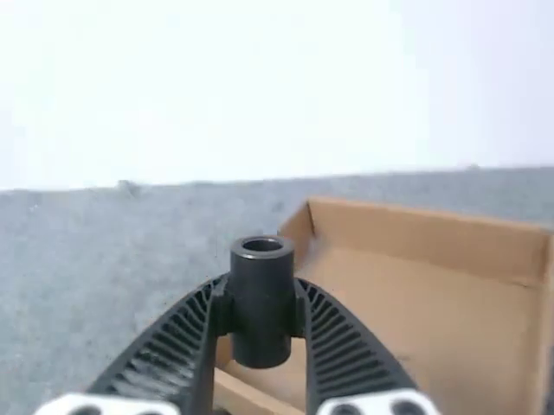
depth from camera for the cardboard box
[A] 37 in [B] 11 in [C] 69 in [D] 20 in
B
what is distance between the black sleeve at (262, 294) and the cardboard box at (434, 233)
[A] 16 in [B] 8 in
B
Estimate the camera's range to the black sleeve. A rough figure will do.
4 in.
